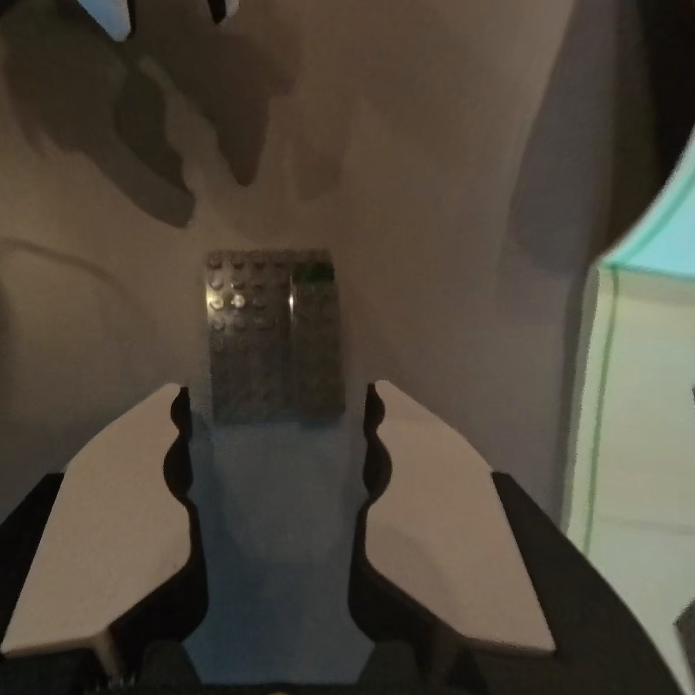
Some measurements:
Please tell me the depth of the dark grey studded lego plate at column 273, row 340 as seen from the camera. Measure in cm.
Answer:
16.4 cm
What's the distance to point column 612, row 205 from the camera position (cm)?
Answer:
21.2 cm
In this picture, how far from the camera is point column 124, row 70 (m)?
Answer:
0.177 m
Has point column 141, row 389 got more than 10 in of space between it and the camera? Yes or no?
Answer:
no
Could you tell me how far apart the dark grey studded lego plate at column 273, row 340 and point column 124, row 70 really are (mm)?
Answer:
120 mm
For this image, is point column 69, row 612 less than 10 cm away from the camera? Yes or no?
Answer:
yes
